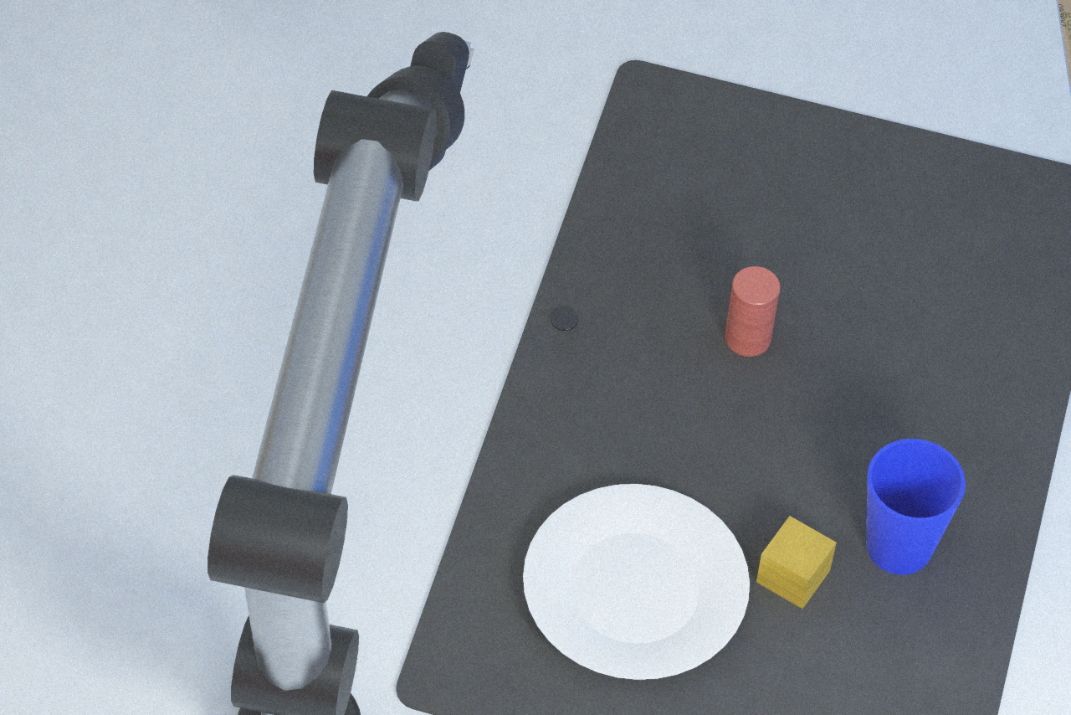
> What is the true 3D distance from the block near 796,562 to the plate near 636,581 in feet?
0.4 feet
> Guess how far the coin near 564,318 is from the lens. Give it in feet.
8.0 feet
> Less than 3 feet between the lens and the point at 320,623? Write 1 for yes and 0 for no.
0
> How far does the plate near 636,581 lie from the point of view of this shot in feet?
7.5 feet
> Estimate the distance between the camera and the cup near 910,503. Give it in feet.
7.6 feet
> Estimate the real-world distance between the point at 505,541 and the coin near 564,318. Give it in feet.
0.7 feet
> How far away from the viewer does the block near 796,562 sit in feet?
7.4 feet
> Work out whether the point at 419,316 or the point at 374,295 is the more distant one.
the point at 419,316
